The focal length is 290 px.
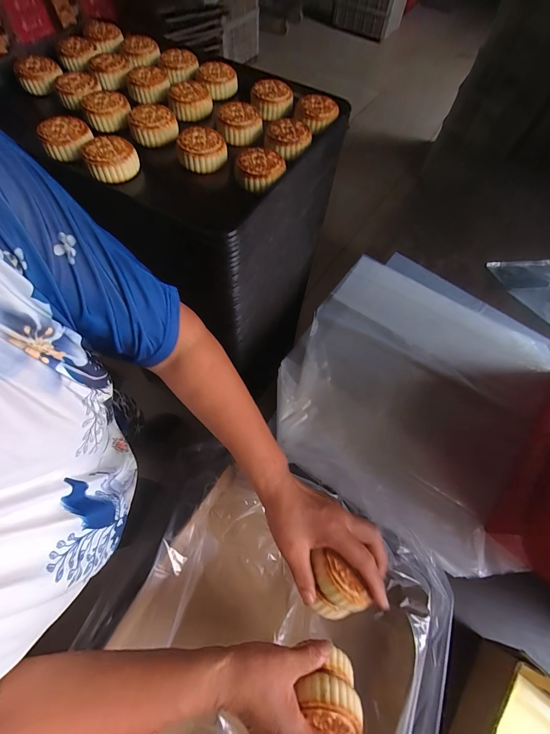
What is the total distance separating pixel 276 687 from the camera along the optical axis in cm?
29.0

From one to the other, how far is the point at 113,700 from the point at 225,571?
0.728ft

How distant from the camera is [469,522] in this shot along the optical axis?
51.6 cm

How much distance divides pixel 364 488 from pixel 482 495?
0.223 m

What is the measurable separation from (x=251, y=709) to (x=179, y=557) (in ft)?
0.595

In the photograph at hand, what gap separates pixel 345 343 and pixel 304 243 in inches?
9.17

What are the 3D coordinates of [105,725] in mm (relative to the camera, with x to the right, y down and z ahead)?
(-144, 305, 250)

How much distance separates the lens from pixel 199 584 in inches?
18.22

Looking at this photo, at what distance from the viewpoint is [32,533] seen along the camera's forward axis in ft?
0.775

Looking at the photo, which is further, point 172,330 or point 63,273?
point 172,330

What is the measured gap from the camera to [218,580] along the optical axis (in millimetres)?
467

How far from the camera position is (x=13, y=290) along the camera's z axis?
0.192 meters

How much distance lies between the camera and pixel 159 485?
2.963 ft

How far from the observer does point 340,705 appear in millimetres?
294

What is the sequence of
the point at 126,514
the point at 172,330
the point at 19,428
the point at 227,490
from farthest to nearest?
the point at 227,490 → the point at 126,514 → the point at 172,330 → the point at 19,428

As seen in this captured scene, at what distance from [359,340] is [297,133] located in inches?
15.81

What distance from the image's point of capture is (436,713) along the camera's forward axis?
0.373 metres

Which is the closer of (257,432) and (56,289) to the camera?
(56,289)

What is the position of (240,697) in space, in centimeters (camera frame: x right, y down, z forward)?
(-3.3, 31.7, 28.3)

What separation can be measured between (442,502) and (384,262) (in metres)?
0.584

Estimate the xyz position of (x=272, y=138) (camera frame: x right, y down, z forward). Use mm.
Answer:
(-4, -362, 467)

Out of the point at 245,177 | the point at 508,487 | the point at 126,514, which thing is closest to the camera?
the point at 126,514

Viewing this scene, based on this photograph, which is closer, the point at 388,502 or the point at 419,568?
the point at 419,568
